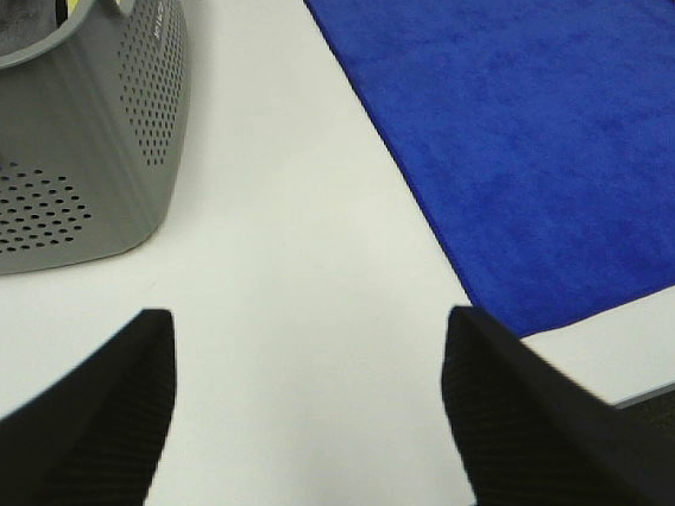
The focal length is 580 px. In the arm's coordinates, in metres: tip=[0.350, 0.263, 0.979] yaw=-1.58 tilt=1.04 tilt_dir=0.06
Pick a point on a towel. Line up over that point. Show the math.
Towel: pixel (513, 114)
Where the gripper would land: below the image
Error right in the image ~ 0.156 m
Error up in the image ~ 0.325 m
Image right, in the arm's axes = (cos(yaw), sin(yaw)) = (cos(-1.58), sin(-1.58)) = (-0.009, -1.000)
Image up, in the arm's axes = (-sin(yaw), cos(yaw)) = (1.000, -0.009)
Move = error right * image right + error up * image up = 0.156 * (-0.009, -1.000) + 0.325 * (1.000, -0.009) = (0.324, -0.159) m
Target = tip + move = (0.350, 0.263) + (0.324, -0.159) = (0.674, 0.104) m
Length of the move = sqrt(0.324**2 + (-0.159)**2) = 0.361 m
Lined up before the move (within 0.02 m)? 0.361 >= 0.02, so no
